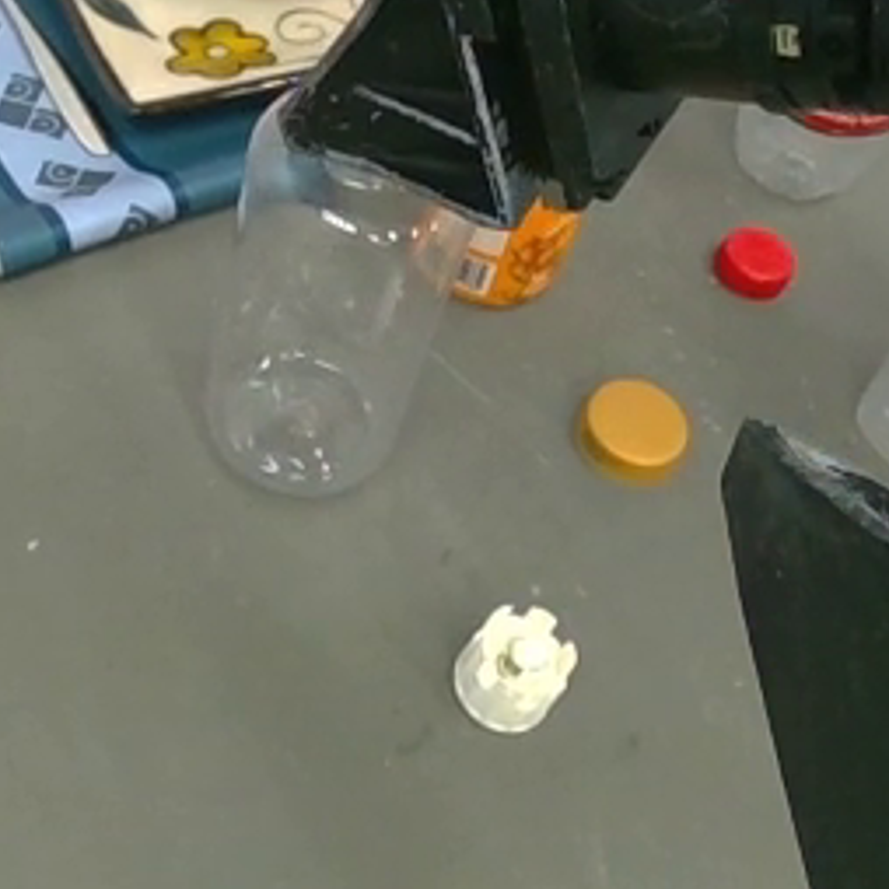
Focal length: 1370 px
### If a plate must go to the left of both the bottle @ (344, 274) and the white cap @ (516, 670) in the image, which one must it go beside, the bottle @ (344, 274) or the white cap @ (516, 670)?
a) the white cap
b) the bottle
b

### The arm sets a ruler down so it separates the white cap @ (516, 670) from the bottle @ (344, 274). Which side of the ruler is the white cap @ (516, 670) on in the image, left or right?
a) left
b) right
b

